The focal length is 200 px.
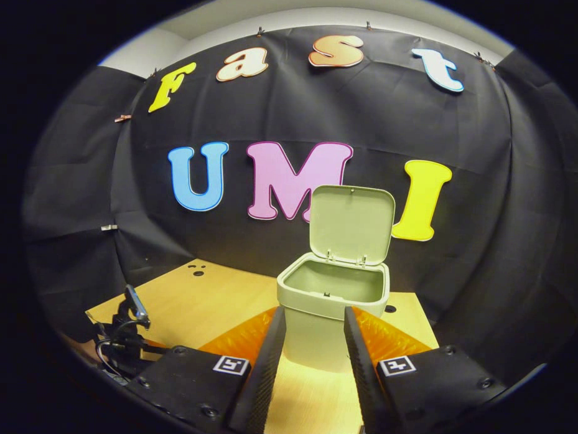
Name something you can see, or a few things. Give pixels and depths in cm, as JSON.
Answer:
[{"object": "garbage bin", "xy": [333, 306], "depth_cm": 27.1}]

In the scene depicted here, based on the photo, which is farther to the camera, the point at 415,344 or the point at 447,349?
the point at 415,344

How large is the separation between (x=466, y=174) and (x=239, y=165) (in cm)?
78.9

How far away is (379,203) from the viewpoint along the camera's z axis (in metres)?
0.393

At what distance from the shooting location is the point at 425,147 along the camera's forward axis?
47.7 cm

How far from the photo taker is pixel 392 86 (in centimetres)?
45.5

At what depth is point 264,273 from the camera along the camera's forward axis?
2.779ft

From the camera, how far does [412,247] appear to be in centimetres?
59.3

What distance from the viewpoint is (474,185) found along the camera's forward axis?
0.443 meters

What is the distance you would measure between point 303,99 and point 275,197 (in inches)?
15.85

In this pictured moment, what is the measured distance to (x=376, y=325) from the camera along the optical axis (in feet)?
0.337

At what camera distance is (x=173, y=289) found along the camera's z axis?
673mm

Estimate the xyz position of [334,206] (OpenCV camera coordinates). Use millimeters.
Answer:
(103, -28, 448)

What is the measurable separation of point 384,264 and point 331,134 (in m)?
0.459

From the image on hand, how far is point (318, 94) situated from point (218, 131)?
15.20 inches

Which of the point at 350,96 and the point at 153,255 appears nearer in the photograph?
the point at 350,96

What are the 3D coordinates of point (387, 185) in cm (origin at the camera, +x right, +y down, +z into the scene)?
(30.0, -11.3, 55.8)

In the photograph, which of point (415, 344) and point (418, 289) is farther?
point (418, 289)
